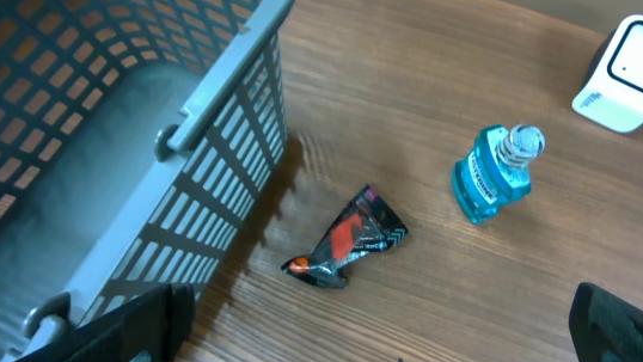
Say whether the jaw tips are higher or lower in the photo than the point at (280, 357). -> The jaw tips are higher in the photo.
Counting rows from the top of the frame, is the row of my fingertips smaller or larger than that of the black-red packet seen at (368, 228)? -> The row number is larger for the fingertips.
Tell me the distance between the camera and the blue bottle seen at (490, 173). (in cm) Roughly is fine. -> It's 38 centimetres away.
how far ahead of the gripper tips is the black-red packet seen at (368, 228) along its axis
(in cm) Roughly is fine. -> About 31 centimetres.
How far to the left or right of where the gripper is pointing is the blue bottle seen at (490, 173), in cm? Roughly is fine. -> Looks like 11 centimetres to the right.
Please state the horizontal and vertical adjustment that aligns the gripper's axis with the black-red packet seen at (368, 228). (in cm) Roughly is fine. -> Go 1 centimetre to the left and 19 centimetres down.
